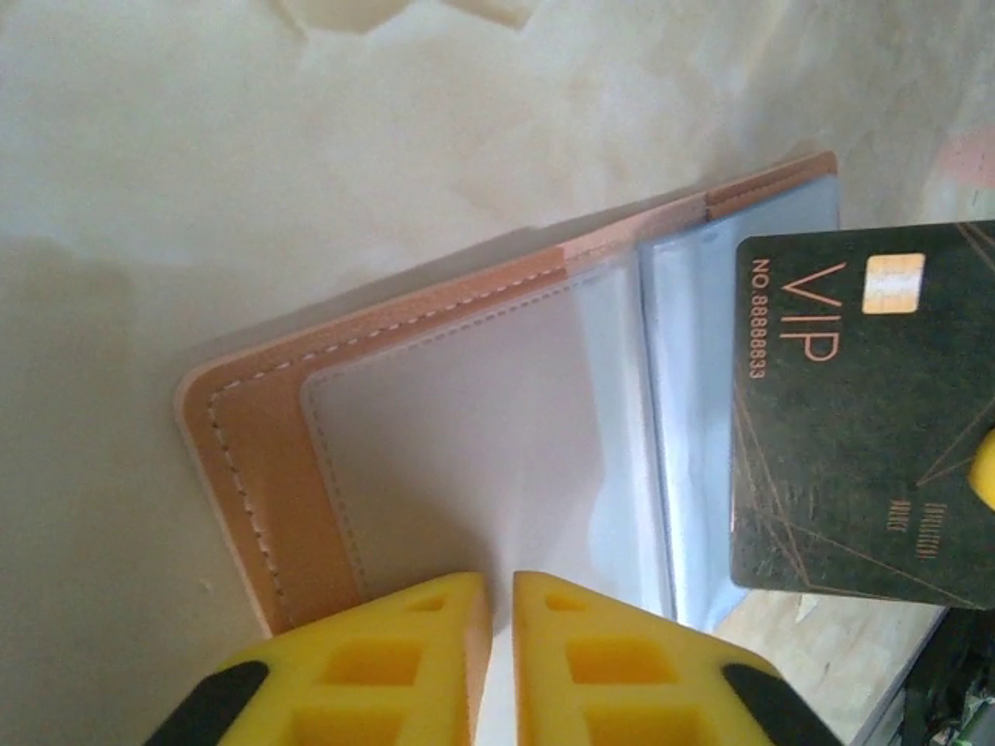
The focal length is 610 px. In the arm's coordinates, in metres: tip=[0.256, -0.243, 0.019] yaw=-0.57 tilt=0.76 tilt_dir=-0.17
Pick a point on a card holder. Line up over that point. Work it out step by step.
Card holder: pixel (467, 412)
Spot straight below the gripper: (469, 586)
Offset right in the picture ~ -0.001 m
Offset up in the picture ~ 0.029 m
Picture right, in the arm's axes = (cos(yaw), sin(yaw)) = (cos(-0.57), sin(-0.57)) = (0.842, -0.540)
Picture up, in the arm's axes = (-sin(yaw), cos(yaw)) = (0.540, 0.842)
Move = offset right * picture right + offset up * picture up = -0.001 * (0.842, -0.540) + 0.029 * (0.540, 0.842) = (0.015, 0.025) m
New position = tip + move = (0.256, -0.243) + (0.015, 0.025) = (0.271, -0.218) m
Distance to move = sqrt(0.015**2 + 0.025**2) = 0.029 m
Lined up before the move (within 0.02 m)? 0.029 >= 0.02, so no
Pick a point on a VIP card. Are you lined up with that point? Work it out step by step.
VIP card: pixel (855, 420)
Spot straight below the gripper: (469, 586)
Offset right in the picture ~ 0.076 m
Offset up in the picture ~ 0.021 m
Picture right, in the arm's axes = (cos(yaw), sin(yaw)) = (cos(-0.57), sin(-0.57)) = (0.842, -0.540)
Picture up, in the arm's axes = (-sin(yaw), cos(yaw)) = (0.540, 0.842)
Move = offset right * picture right + offset up * picture up = 0.076 * (0.842, -0.540) + 0.021 * (0.540, 0.842) = (0.075, -0.023) m
New position = tip + move = (0.256, -0.243) + (0.075, -0.023) = (0.331, -0.266) m
Distance to move = sqrt(0.075**2 + (-0.023)**2) = 0.078 m
Lined up (within 0.02 m)? 0.078 >= 0.02, so no
